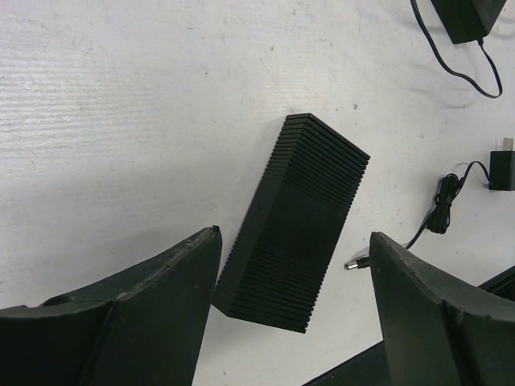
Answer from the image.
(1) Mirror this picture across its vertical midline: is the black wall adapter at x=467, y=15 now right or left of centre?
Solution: left
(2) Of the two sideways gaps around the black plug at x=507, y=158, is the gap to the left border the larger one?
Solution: yes
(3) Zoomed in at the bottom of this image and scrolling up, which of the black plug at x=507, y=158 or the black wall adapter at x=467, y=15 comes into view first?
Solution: the black plug
